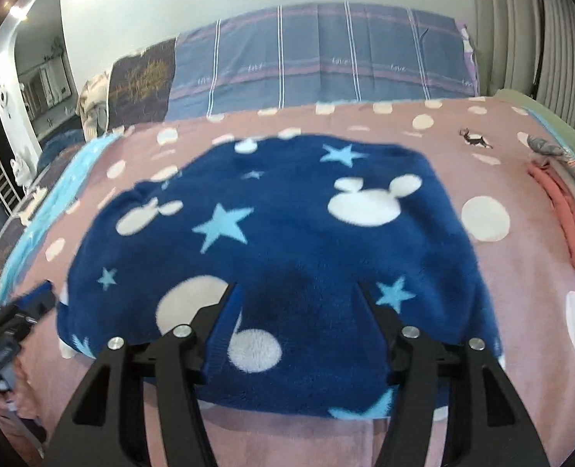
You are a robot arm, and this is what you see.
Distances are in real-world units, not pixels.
Please estimate how far pixel (x=420, y=235) lies from pixel (x=211, y=351). Spell it out.
One hundred fifty-seven millimetres.

Pixel (x=417, y=301) further away than pixel (x=420, y=235)? (Y/N)
N.

If I'm looking through this camera, how far away is pixel (x=369, y=130)? Spell it out.
Five hundred eighty-eight millimetres.

how far away is pixel (x=211, y=351) from the camera in this shot
Spell it out.
Sixty-nine millimetres.

distance from camera to pixel (x=413, y=49)? Spell it out.
Six hundred ninety-four millimetres.

Depth to pixel (x=269, y=126), please. Spell it out.
Six hundred fifty-nine millimetres.

camera to pixel (x=375, y=37) distance pls
Spell it out.
Seven hundred six millimetres.

